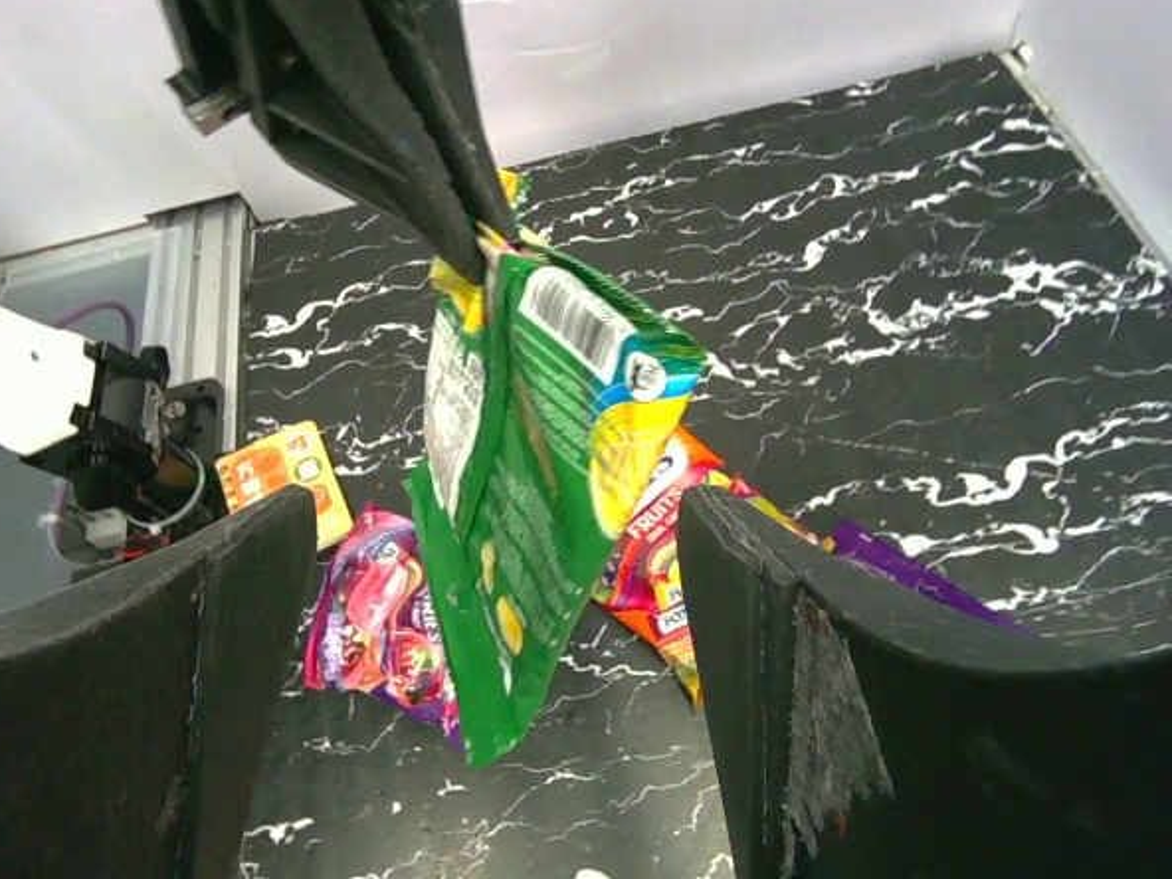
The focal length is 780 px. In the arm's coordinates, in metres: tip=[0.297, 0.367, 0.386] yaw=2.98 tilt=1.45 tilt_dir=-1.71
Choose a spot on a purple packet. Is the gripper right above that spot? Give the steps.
Purple packet: pixel (876, 547)
Where the gripper would land: (553, 627)
Error right in the image ≈ 0.170 m
Error up in the image ≈ 0.117 m
Image right, in the arm's axes = (cos(yaw), sin(yaw)) = (cos(2.98), sin(2.98)) = (-0.987, 0.161)
Image up, in the arm's axes = (-sin(yaw), cos(yaw)) = (-0.161, -0.987)
Move = error right · image right + error up · image up = 0.170 · (-0.987, 0.161) + 0.117 · (-0.161, -0.987) = (-0.187, -0.088) m
Goal = tip + move = (0.297, 0.367) + (-0.187, -0.088) = (0.110, 0.279) m
Distance to move = √((-0.187)² + (-0.088)²) = 0.207 m
Lined up (within 0.02 m)? 0.207 ≥ 0.02, so no
